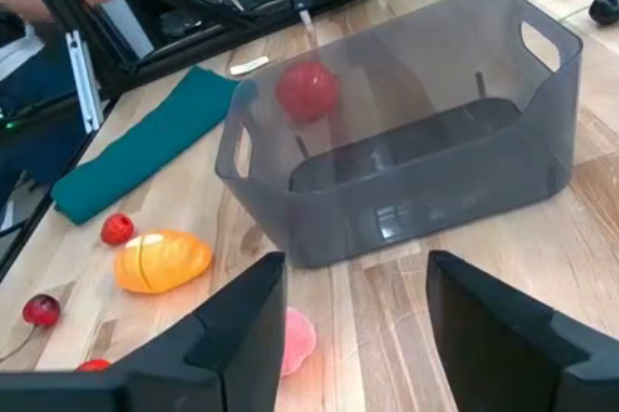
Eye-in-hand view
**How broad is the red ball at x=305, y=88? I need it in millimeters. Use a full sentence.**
The physical width of the red ball at x=305, y=88 comes out to 48 mm.

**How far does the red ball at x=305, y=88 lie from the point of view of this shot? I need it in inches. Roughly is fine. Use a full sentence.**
The distance between the lens and the red ball at x=305, y=88 is 15 in.

